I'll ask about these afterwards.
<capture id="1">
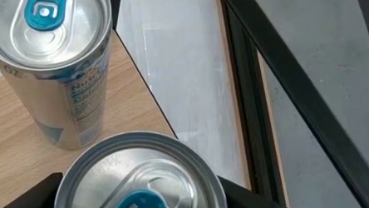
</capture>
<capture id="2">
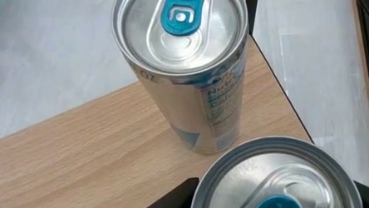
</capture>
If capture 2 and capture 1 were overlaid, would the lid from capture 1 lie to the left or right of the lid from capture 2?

Left.

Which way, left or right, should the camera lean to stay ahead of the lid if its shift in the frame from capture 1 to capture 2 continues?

Right.

